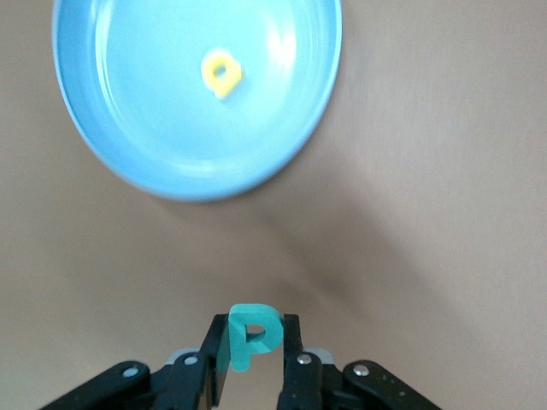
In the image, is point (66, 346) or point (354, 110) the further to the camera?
point (66, 346)

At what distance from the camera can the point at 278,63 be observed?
0.218m

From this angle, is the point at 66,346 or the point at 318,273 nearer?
the point at 318,273

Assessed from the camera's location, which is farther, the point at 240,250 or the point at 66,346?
the point at 66,346

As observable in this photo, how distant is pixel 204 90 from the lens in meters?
0.232

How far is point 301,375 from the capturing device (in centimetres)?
10.7

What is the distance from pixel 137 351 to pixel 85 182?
149mm

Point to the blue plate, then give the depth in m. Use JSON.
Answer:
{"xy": [144, 128], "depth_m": 0.242}

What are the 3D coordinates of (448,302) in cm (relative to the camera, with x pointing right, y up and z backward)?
(11.7, -6.4, -22.4)

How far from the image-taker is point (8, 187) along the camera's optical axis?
0.284m

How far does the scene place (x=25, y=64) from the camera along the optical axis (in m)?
0.262

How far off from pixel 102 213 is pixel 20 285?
114 mm

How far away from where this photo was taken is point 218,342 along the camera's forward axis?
134mm

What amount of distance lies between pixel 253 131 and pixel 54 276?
0.220 meters

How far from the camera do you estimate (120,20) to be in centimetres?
23.5

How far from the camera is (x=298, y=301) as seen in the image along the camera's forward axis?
9.68 inches

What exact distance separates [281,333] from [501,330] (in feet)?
0.554

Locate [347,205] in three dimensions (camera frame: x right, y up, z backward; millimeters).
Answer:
(49, 2, -228)
